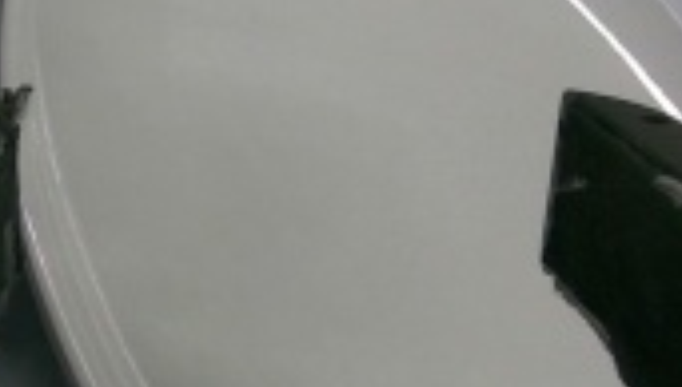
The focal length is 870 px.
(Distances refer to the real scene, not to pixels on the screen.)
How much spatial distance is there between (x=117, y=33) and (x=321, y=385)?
66 millimetres

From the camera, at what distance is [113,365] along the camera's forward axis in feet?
0.364

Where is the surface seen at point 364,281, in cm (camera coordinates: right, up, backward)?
(0.4, -1.5, -15.6)

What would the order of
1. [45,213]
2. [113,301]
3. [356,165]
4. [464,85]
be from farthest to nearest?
[464,85], [356,165], [113,301], [45,213]

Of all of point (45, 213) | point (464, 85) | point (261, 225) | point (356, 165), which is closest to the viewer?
point (45, 213)

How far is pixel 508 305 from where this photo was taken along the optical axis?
0.581 feet

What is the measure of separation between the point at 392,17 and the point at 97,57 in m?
0.080

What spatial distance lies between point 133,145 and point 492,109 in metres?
0.097

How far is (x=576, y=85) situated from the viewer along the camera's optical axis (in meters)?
0.232

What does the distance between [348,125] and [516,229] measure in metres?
0.044

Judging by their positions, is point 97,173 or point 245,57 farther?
point 245,57

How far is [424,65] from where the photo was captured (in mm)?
196

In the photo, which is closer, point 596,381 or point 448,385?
point 448,385

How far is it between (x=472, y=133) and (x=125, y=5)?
0.276 feet

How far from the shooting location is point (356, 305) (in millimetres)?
152

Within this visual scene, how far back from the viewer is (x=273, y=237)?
0.147m

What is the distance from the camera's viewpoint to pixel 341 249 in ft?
0.511

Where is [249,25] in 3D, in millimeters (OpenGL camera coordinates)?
(-18, 32, -166)

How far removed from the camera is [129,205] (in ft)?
0.429

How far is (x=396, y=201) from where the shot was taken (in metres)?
0.170

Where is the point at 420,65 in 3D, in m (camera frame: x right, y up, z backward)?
(0.017, 0.029, -0.195)

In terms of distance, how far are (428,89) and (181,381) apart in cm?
9.4

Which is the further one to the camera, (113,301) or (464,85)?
(464,85)
